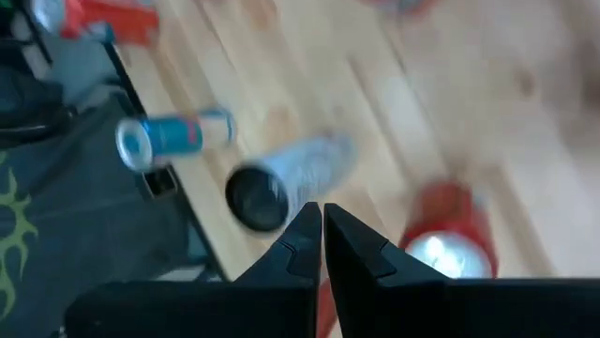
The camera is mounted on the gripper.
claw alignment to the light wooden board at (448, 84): Right: 5 inches; up: 1 inch.
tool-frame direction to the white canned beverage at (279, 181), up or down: It's down in the gripper's frame.
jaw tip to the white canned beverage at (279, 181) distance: 4 inches.
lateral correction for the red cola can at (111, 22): Left.
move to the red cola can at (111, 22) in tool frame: You'd move 9 inches left, 4 inches up and 12 inches forward.
